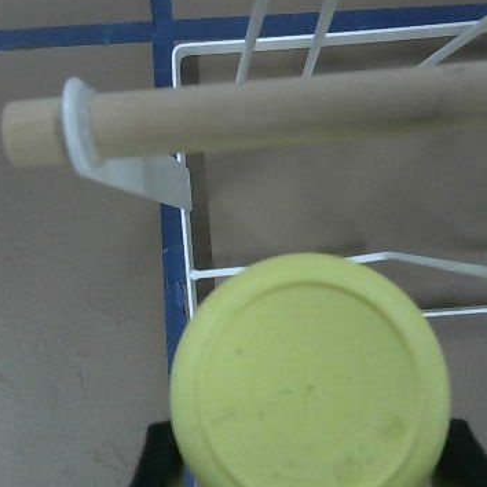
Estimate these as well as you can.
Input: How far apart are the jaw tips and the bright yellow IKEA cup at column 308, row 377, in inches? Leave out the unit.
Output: 1.3
